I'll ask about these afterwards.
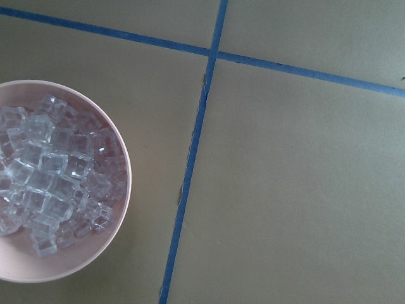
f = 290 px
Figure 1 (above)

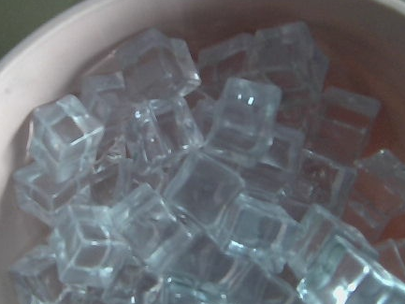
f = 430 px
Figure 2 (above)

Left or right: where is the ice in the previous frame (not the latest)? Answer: Left
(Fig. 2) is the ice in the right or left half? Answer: Left
